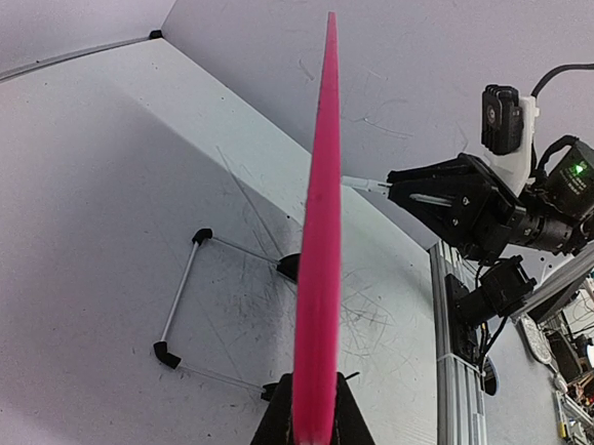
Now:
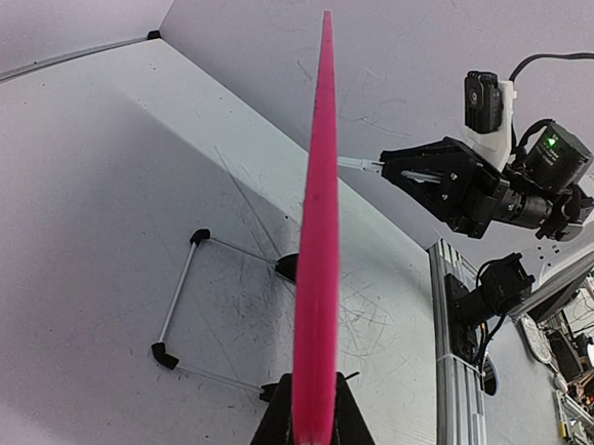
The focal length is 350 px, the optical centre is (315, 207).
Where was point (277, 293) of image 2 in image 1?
[279, 293]
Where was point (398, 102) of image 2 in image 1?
[399, 102]
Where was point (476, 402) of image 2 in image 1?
[476, 402]
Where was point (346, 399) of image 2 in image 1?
on the gripper
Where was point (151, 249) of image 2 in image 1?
[153, 248]
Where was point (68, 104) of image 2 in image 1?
[70, 103]
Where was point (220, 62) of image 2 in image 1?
[221, 61]
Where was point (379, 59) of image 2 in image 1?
[380, 60]
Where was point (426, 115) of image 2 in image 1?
[427, 115]
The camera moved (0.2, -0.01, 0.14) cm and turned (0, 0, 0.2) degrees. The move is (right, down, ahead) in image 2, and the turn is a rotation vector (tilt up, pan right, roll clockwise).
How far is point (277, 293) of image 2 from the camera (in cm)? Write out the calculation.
Match in image 1: (279, 293)
Lens distortion: small
Corrected for the turn = (279, 293) rotated by (0, 0, -0.2) degrees = (279, 293)
Disparity in x = 279 − 277 = 2 px, too small to triangulate
Estimated depth ≈ 37.9 cm
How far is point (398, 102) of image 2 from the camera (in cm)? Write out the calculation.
Match in image 1: (399, 102)
Lens distortion: small
Corrected for the turn = (399, 102) rotated by (0, 0, -0.2) degrees = (399, 102)
Disparity in x = 399 − 398 = 1 px, too small to triangulate
Estimated depth ≈ 60.4 cm
